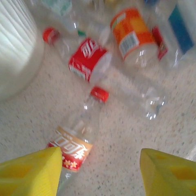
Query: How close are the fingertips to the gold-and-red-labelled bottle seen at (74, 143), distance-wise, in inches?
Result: Measured from the fingertips, the gold-and-red-labelled bottle seen at (74, 143) is 5.3 in away.
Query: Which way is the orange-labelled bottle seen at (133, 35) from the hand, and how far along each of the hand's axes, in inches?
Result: Along the gripper's own axes, the orange-labelled bottle seen at (133, 35) is offset from the fingertips by 1.9 in right, 1.9 in up and 7.8 in forward.
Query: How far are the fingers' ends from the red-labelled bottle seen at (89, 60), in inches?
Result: Straight-line range from the fingertips to the red-labelled bottle seen at (89, 60): 7.1 in.
